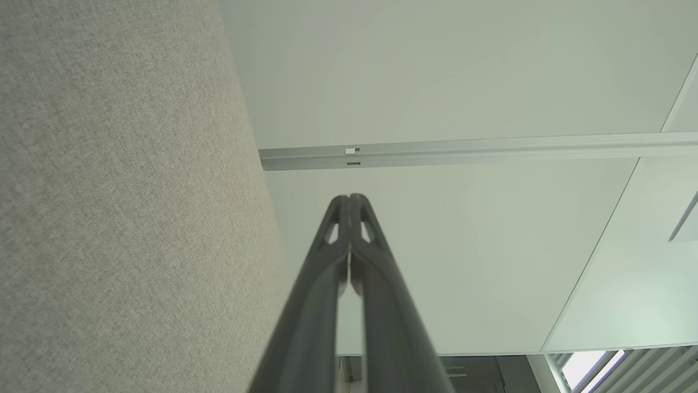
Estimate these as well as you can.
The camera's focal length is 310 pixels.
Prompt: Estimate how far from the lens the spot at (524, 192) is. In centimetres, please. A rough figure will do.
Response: 79 centimetres

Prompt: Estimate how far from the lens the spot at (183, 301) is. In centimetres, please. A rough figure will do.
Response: 23 centimetres

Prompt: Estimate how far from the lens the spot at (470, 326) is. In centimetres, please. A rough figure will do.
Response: 113 centimetres

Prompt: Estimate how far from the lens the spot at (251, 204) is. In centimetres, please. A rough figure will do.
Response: 38 centimetres

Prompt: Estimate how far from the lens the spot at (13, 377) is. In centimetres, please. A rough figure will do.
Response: 12 centimetres

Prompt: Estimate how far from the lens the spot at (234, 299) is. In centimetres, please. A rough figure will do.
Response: 31 centimetres

